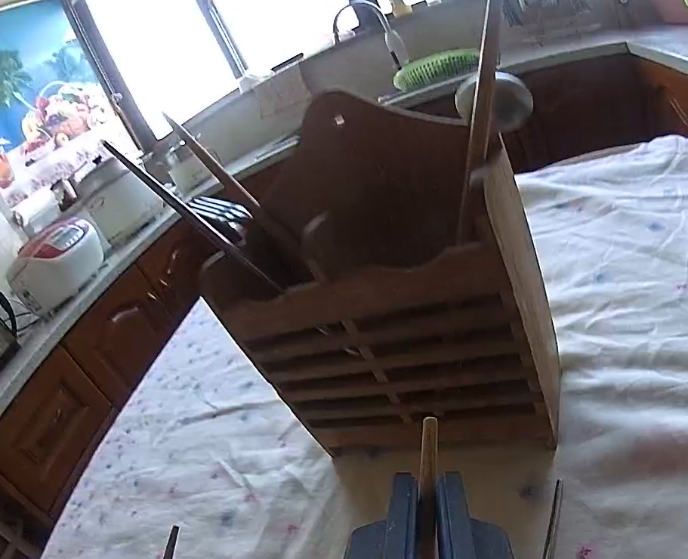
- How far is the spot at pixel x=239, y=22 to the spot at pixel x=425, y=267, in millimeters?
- 2181 millimeters
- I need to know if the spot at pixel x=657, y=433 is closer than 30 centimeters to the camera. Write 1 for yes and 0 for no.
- 1
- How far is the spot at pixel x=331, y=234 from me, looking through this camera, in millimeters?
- 194 millimeters
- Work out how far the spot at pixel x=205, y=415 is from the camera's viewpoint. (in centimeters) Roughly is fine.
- 39 centimeters
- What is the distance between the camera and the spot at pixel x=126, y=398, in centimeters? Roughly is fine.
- 114 centimeters
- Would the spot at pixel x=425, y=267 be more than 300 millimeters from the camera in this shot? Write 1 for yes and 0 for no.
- 0
